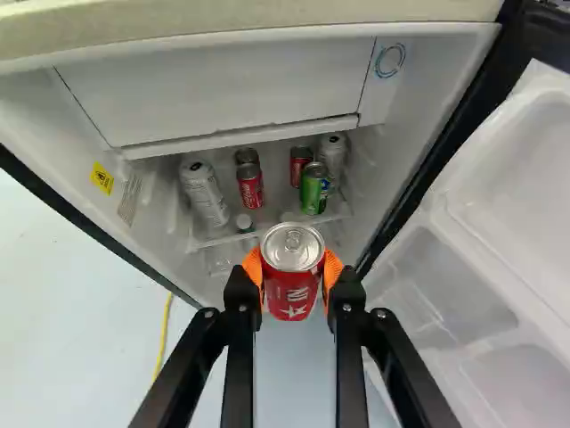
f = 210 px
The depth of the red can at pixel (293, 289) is 18.2 cm.
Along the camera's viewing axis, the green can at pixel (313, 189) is 45.5 cm out.
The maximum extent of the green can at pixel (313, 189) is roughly 12.5 cm.
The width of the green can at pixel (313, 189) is 6.4 cm.
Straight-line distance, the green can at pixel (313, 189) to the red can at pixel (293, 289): 30.5 cm.
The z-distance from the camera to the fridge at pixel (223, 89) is 23.6 cm.
